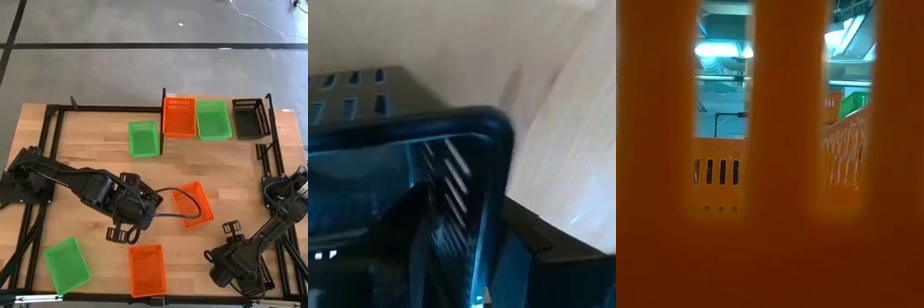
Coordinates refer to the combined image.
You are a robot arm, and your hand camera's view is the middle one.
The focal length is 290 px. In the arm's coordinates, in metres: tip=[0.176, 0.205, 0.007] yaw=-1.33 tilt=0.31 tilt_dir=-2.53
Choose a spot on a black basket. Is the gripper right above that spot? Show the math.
Black basket: at (320, 138)
Where the gripper would land: (446, 167)
Error right in the image ≈ -0.033 m
Error up in the image ≈ 0.049 m
Image right, in the arm's axes = (cos(yaw), sin(yaw)) = (cos(-1.33), sin(-1.33)) = (0.238, -0.971)
Image up, in the arm's axes = (-sin(yaw), cos(yaw)) = (0.971, 0.238)
Move = error right * image right + error up * image up = -0.033 * (0.238, -0.971) + 0.049 * (0.971, 0.238) = (0.040, 0.044) m
Goal = tip + move = (0.176, 0.205) + (0.040, 0.044) = (0.216, 0.249) m
Distance to move = sqrt(0.040^2 + 0.044^2) = 0.059 m
Lined up (within 0.02 m)? 0.059 >= 0.02, so no
